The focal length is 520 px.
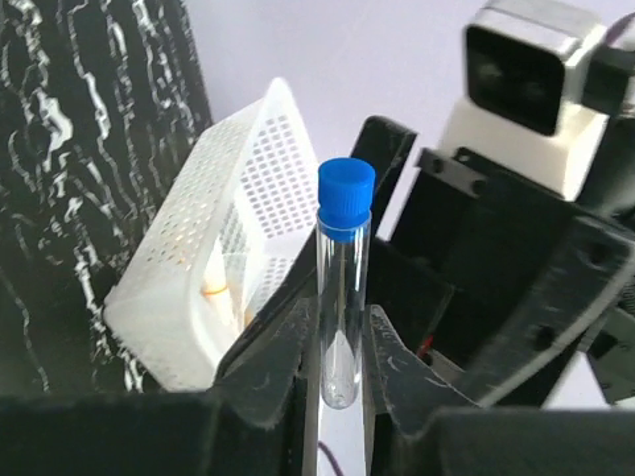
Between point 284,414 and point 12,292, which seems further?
point 12,292

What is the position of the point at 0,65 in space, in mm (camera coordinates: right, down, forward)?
(-206, -113, 349)

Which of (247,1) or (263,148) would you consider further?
(247,1)

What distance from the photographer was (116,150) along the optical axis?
0.450 m

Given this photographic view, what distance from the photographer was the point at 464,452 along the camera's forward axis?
0.042 meters

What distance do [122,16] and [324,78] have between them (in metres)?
0.261

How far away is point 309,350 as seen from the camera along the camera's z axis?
0.369ft

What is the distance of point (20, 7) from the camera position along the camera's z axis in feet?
1.225

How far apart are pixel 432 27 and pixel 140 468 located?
0.663 m

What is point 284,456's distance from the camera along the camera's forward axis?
75mm

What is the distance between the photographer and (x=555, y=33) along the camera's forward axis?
0.536 feet

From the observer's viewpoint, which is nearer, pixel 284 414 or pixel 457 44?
pixel 284 414

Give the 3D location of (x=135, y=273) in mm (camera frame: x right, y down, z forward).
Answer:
(-141, 28, 410)

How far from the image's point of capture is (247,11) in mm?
669

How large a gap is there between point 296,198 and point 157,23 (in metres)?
0.253

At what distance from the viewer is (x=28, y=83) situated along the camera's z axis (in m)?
0.369

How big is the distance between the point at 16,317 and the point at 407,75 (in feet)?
1.638

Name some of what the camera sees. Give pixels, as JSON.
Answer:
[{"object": "clear tube", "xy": [346, 278]}]
